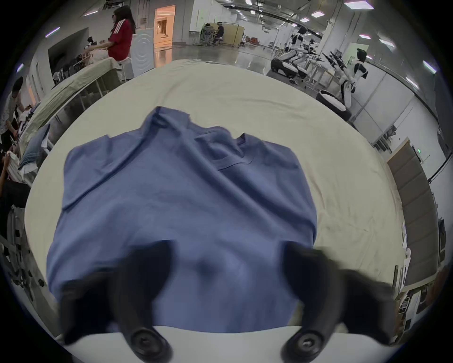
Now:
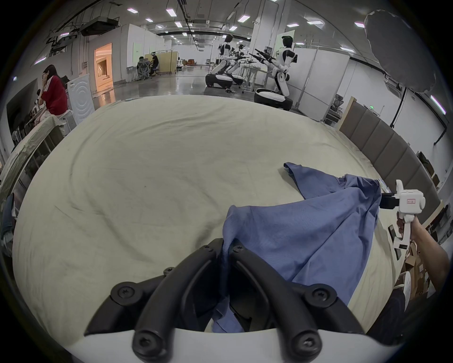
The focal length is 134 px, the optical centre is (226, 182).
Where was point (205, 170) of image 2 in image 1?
[312, 162]
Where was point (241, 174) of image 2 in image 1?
[333, 175]
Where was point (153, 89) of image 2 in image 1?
[213, 58]
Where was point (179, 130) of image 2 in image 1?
[282, 114]
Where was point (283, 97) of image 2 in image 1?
[344, 107]
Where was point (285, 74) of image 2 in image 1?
[352, 86]
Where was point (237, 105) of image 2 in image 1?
[317, 106]
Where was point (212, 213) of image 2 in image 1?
[320, 199]
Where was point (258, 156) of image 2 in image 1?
[341, 164]
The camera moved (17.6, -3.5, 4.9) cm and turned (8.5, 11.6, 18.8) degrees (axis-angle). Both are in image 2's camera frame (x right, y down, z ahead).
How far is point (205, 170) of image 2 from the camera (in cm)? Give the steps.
Same point in image 1: (312, 162)
Lens distortion: too large to triangulate
Depth ≈ 28.0 cm
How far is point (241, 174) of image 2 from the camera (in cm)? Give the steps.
Same point in image 1: (333, 175)
Lens distortion: too large to triangulate
Depth ≈ 29.1 cm
